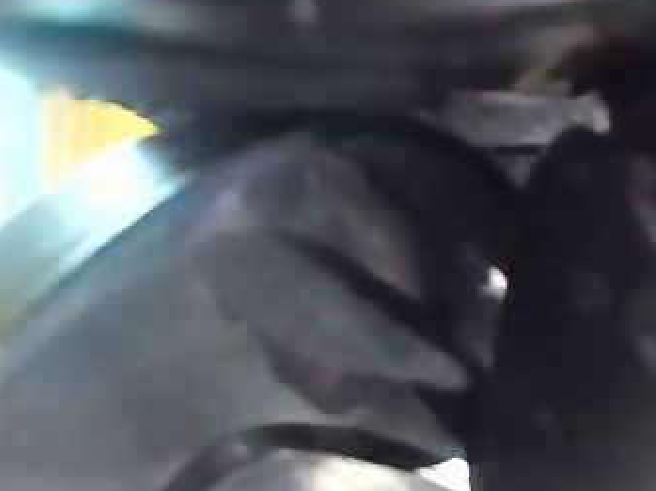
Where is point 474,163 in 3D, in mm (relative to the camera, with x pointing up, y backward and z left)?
(10, -71, -18)

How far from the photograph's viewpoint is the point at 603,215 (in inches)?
1.94

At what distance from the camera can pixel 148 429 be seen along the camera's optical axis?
7.9 cm

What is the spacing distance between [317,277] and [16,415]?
0.118 feet

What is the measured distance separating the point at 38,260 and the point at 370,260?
0.122 feet

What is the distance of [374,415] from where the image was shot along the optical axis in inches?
3.34

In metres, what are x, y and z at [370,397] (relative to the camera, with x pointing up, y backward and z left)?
(-0.022, -0.083, -0.006)

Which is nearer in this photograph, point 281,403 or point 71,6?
point 71,6

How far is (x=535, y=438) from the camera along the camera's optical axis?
59 millimetres

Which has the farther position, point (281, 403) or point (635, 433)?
point (281, 403)

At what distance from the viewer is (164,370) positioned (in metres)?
0.08

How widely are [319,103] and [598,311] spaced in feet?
0.12

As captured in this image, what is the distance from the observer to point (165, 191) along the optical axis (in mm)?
66

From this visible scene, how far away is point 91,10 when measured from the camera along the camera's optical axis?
0.06m

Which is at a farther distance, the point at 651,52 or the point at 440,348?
the point at 440,348

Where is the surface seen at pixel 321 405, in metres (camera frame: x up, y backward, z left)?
(-0.023, -0.084, 0.001)

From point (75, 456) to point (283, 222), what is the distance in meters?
0.04

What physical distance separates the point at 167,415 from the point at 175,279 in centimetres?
2.0

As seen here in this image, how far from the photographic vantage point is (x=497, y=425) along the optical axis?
0.213 feet

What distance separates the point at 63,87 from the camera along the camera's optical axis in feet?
0.23
